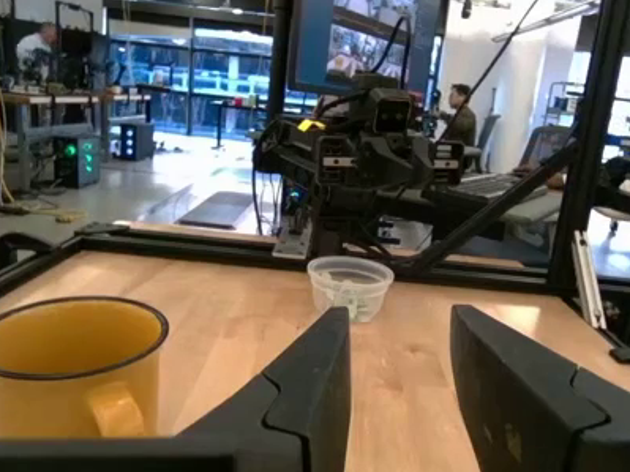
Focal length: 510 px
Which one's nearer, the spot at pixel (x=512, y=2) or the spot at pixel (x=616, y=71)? the spot at pixel (x=616, y=71)
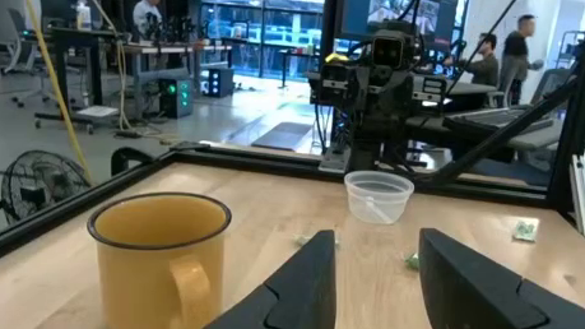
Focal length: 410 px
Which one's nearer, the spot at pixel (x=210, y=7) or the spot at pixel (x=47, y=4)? the spot at pixel (x=47, y=4)
